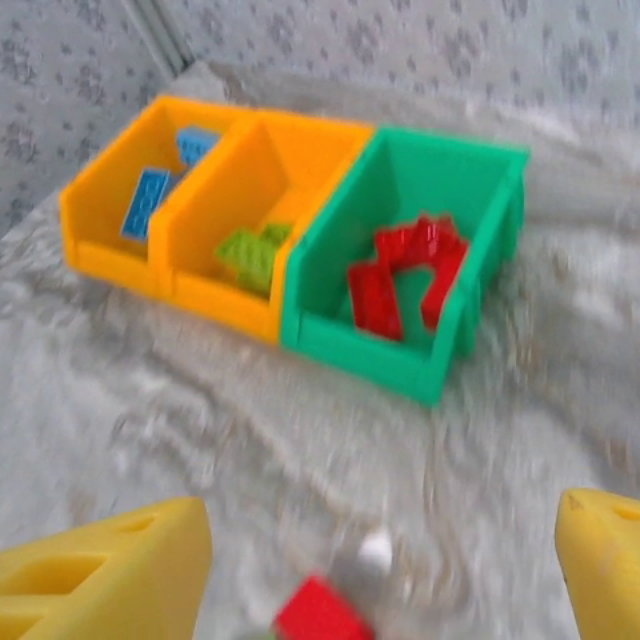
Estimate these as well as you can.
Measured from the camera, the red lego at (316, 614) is 0.267 m away.
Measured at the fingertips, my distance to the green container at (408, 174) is 0.357 m.
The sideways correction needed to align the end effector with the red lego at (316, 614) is 0.032 m to the left.
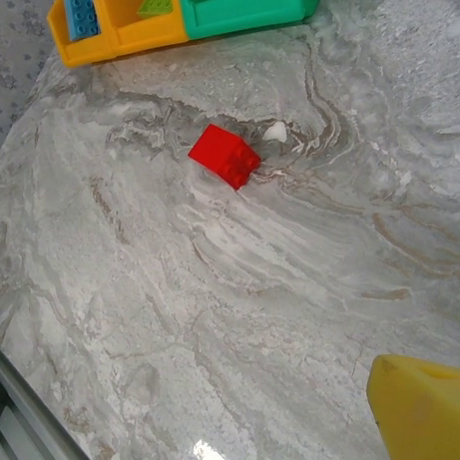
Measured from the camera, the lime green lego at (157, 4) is 0.425 m away.
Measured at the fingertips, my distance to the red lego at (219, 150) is 0.218 m.
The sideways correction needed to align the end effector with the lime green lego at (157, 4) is 0.019 m to the left.
